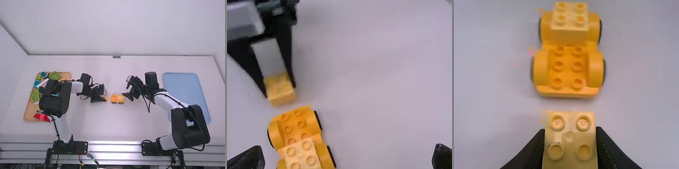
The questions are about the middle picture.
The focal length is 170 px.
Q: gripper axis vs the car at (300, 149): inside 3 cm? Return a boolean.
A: False
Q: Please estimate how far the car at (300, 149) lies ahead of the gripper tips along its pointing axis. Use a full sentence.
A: In the pointing direction, the distance still to close between the jaws and the car at (300, 149) is 2.5 in.
